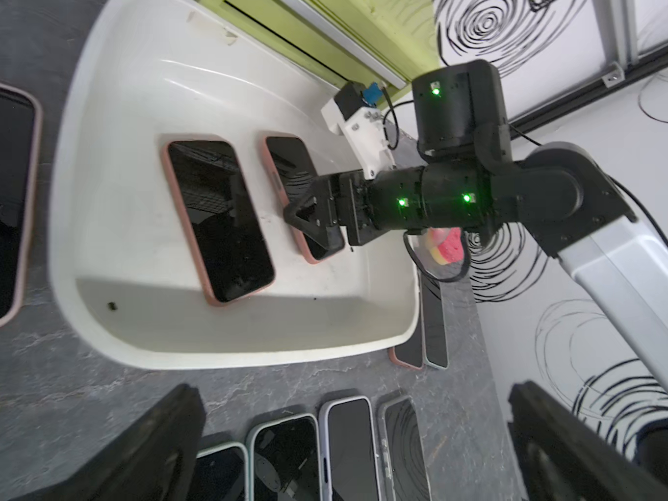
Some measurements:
To center on the pink phone @ x=286, y=159, the arm must translate left.
Measured along the approach axis, the fingertips are short of the pink phone @ x=286, y=159 by 12.6 in.
